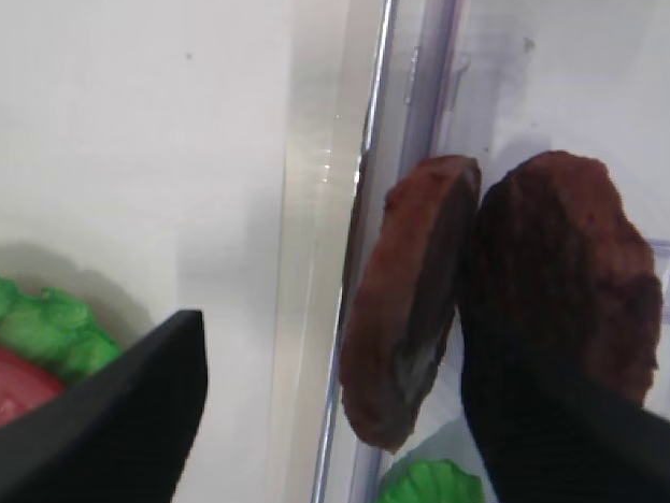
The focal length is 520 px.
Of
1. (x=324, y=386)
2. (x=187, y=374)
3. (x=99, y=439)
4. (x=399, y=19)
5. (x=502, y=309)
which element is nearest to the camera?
(x=99, y=439)

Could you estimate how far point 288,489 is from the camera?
22.5 cm

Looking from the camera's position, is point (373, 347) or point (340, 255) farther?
point (340, 255)

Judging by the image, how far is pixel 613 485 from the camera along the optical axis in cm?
6.3

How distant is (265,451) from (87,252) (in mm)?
106

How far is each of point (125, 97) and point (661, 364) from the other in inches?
9.56

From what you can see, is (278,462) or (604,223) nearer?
(604,223)

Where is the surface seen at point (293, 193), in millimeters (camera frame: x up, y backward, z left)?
(22, -195, 16)

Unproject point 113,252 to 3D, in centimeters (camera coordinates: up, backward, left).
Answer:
(0.0, -19.4, 8.1)

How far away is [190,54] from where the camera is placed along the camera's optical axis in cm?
18.0

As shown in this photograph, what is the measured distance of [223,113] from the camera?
0.610ft

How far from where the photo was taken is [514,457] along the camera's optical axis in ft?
0.312

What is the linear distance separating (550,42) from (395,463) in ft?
0.594

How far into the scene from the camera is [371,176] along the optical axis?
19.8cm

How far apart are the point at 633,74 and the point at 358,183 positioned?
11.3 cm

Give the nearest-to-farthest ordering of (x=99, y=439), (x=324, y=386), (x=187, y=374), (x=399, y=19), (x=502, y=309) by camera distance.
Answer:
(x=99, y=439) < (x=187, y=374) < (x=502, y=309) < (x=399, y=19) < (x=324, y=386)

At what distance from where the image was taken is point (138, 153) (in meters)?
0.186

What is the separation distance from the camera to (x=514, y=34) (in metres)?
0.192

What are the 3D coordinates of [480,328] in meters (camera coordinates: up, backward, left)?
(-0.016, -0.109, -0.030)

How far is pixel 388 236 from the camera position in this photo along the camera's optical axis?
12.4 centimetres

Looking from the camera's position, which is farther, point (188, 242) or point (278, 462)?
point (278, 462)

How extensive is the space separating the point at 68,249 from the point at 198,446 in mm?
92

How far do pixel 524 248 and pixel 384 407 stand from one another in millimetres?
64
